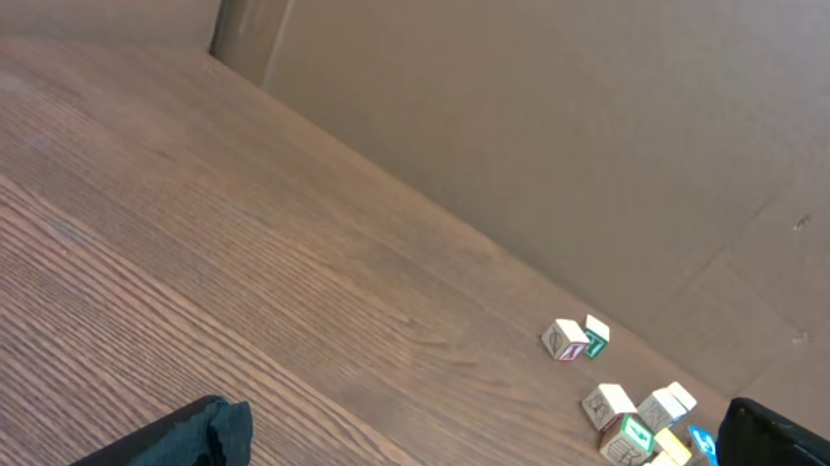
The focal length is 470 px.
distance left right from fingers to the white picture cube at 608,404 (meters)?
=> right by 0.124 meters
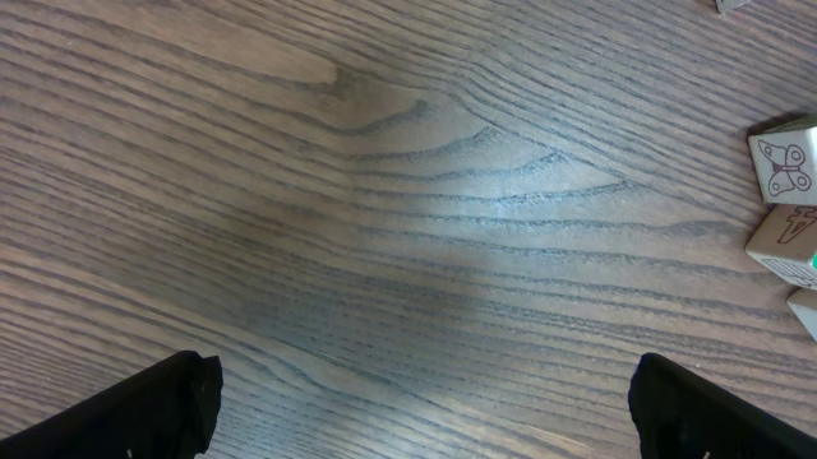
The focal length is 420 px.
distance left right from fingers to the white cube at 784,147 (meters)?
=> right by 0.148 meters
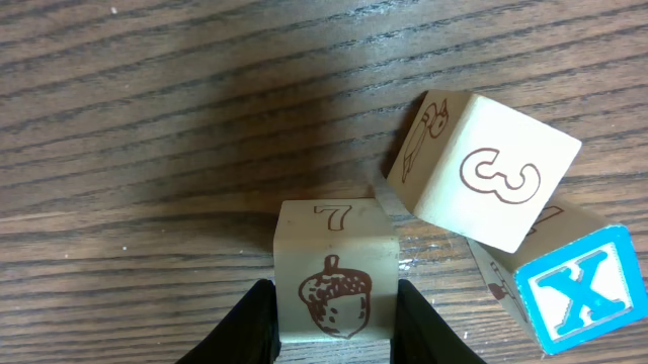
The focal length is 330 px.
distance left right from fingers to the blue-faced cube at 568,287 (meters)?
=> right by 0.063 meters
